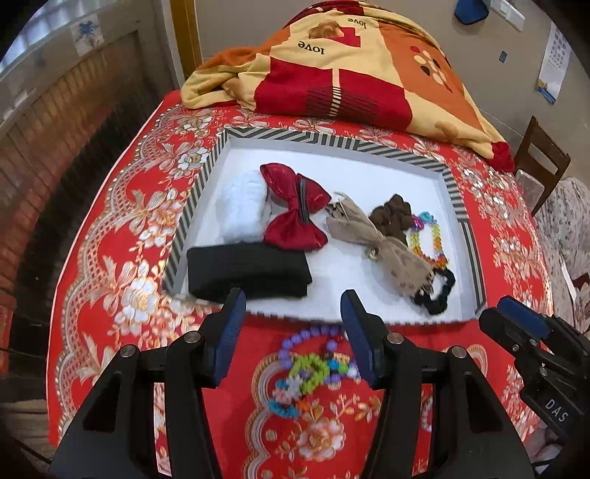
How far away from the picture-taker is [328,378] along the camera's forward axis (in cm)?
17.1

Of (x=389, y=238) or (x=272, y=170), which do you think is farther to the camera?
(x=272, y=170)

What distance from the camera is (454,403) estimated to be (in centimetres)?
4.3

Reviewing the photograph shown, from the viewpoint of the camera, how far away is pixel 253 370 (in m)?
0.179

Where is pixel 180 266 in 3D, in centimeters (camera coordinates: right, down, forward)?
(-10.7, 2.4, 20.1)

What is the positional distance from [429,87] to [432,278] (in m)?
0.417

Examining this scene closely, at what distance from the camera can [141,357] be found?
0.216ft

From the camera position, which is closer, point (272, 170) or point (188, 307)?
point (188, 307)

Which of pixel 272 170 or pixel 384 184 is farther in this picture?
pixel 384 184

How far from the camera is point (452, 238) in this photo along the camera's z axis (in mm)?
252

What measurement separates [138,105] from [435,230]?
0.691 m

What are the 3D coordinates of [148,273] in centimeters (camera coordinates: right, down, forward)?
(-15.8, 3.5, 21.3)

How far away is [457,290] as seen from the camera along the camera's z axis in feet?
0.718

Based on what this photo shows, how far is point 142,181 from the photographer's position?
0.893 feet

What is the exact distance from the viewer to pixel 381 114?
32.3cm

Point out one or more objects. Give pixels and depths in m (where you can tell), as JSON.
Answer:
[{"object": "tan leopard bow", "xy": [384, 243], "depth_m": 0.207}, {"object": "black band", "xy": [247, 273]}, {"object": "red bow", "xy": [295, 206], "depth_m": 0.224}, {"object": "wooden chair", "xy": [542, 162]}]

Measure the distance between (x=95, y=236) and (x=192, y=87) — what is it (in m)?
0.325

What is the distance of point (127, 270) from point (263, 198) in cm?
18.0
